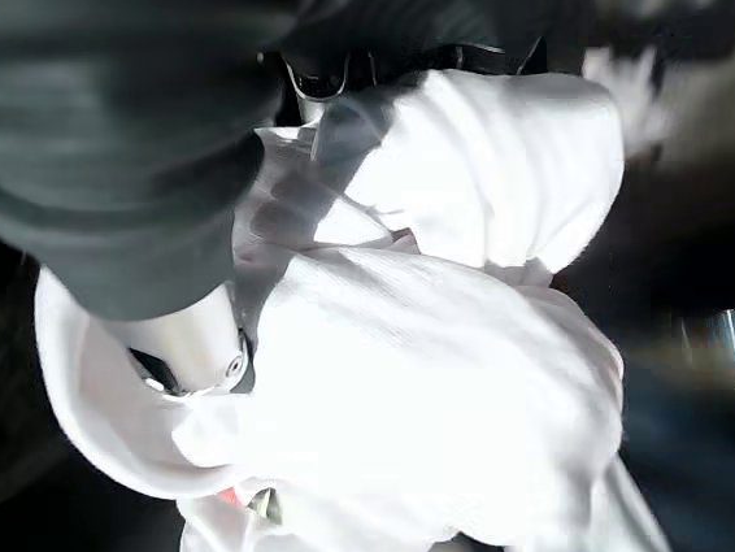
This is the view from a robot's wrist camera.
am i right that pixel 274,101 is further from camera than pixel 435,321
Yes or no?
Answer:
no
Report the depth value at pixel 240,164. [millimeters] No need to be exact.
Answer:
61 millimeters
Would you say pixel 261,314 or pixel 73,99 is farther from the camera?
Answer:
pixel 261,314
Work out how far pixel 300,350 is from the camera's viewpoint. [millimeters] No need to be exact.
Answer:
92 millimeters
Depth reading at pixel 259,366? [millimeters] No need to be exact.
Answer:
96 millimeters
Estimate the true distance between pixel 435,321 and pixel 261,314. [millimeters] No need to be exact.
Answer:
40 millimeters
